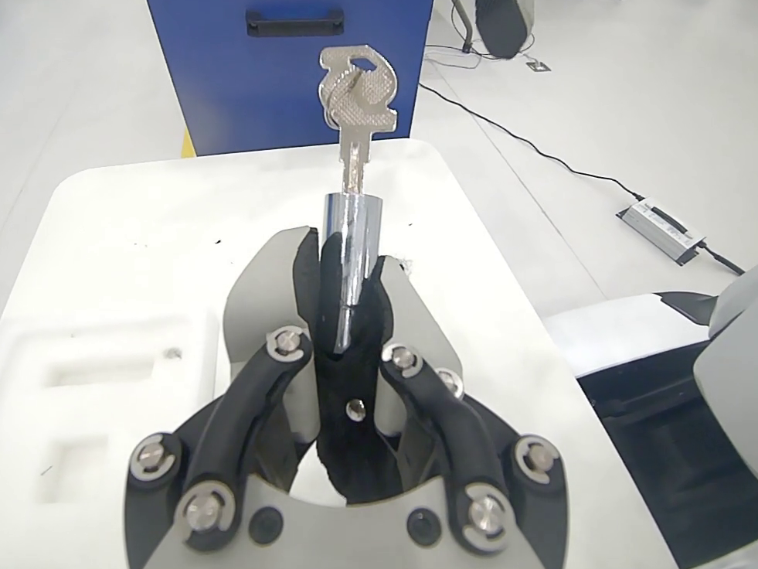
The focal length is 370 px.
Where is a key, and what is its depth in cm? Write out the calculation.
Position in the image: (355, 96)
Endpoints: (326, 119), (396, 119)
Apparent size = 396 - 326 = 70 px
True size ~ 2.4 cm
Depth = focal length * true size / apparent size = 370 * 2.4 / 70 = 12.7 cm
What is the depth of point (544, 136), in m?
1.776
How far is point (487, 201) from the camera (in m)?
1.469
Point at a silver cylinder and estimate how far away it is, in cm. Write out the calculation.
Position in the image: (351, 215)
Endpoints: (339, 353), (355, 194)
Apparent size = sqrt((355 - 339)**2 + (353 - 194)**2) = 160 px
True size ~ 4.9 cm
Depth = focal length * true size / apparent size = 370 * 4.9 / 160 = 11.3 cm
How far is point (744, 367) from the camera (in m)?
0.309
